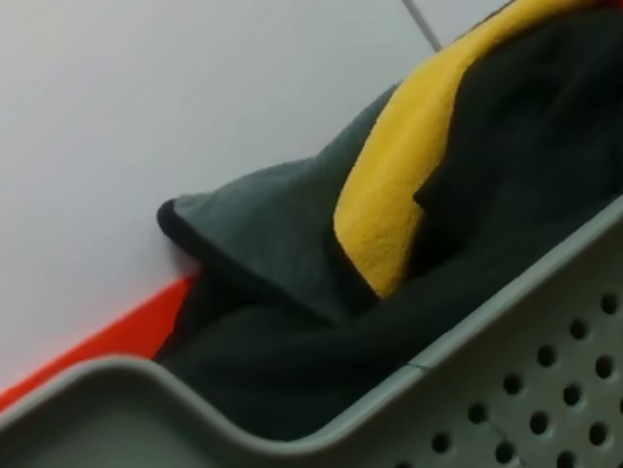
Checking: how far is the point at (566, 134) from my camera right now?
11.6 inches.

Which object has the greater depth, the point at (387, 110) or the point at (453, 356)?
The point at (387, 110).

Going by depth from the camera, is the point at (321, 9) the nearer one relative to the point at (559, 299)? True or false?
False.

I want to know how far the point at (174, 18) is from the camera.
17.9 inches.

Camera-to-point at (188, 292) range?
16.8 inches.

